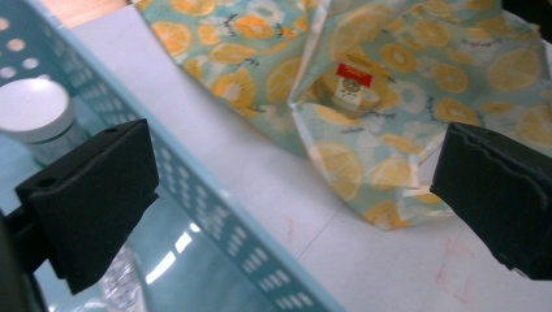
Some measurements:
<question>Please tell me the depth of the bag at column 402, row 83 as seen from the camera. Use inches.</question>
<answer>12.6 in, roughly.</answer>
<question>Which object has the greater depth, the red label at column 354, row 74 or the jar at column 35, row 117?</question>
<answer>Probably the red label.</answer>
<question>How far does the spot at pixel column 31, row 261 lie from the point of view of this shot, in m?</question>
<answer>0.053 m, roughly.</answer>
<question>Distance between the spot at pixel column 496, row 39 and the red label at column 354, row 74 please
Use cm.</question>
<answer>It comes to 20.5 cm.</answer>
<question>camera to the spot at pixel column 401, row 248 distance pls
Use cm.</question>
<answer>Looks like 23.2 cm.</answer>
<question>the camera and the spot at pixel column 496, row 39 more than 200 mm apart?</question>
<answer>Yes</answer>
